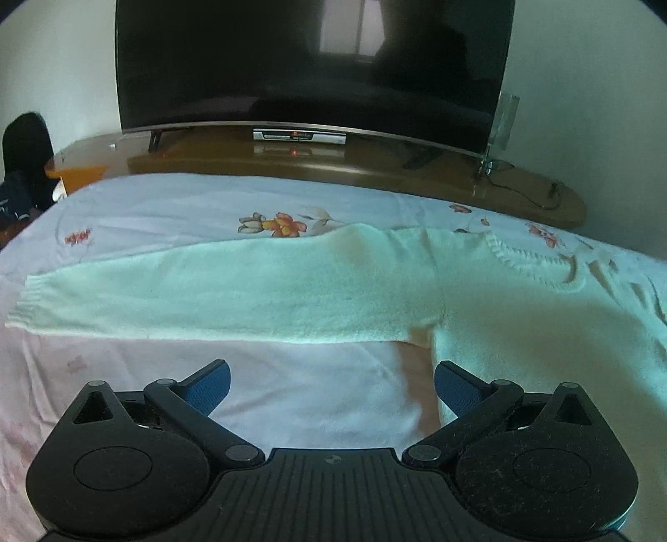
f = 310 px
Depth estimate for pixel (x=531, y=413), please. Roughly is fine.
Answer:
81 millimetres
In this picture, how far from the camera is pixel (x=397, y=302)? Roughly is fine.
Answer:
249 millimetres
How far away from the viewer does pixel (x=400, y=515) sit? Roughly is fine.
Answer:
43 millimetres
